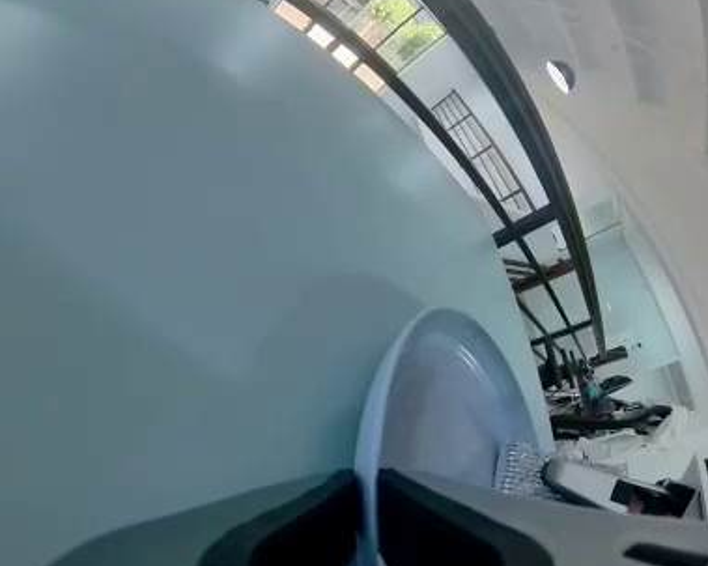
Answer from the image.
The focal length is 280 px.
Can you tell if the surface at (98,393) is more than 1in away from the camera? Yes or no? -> Yes.
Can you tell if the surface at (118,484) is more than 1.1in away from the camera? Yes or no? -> Yes.
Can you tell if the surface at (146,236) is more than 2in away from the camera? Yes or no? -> Yes.
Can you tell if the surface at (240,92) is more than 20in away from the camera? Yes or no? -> No.
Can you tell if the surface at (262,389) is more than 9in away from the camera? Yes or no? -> No.
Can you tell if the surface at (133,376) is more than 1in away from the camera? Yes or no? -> Yes.
